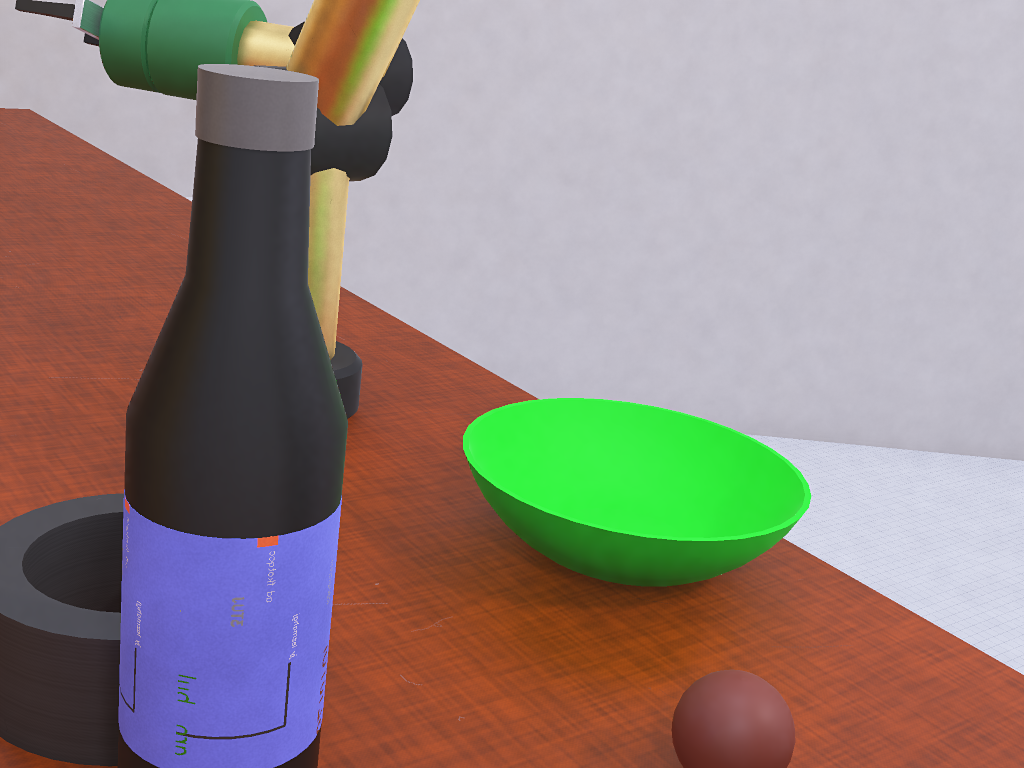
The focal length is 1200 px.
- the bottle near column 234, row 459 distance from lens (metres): 0.31
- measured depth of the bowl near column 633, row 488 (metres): 0.65
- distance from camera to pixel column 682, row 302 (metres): 3.20
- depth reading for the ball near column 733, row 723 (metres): 0.40
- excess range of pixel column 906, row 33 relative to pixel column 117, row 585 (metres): 2.53
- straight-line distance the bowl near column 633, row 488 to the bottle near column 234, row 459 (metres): 0.37
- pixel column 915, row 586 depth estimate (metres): 2.57
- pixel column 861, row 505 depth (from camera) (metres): 2.96
